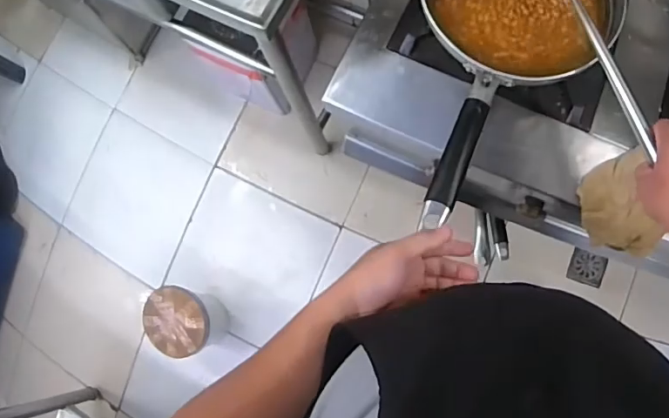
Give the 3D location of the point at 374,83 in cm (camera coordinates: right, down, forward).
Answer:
(5.5, -17.6, 73.9)

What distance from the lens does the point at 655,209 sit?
18.67 inches

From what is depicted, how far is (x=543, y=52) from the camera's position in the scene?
0.650 meters

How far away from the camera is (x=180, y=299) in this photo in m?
1.269

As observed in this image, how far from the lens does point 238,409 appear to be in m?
0.420

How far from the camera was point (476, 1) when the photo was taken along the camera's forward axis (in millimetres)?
662

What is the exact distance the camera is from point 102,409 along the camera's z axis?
4.808 ft

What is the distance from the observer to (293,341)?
47.2 centimetres

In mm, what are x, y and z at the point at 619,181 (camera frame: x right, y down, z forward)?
(380, -27, 651)

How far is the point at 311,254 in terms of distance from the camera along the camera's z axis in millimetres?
1526

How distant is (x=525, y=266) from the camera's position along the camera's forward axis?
141.7 cm
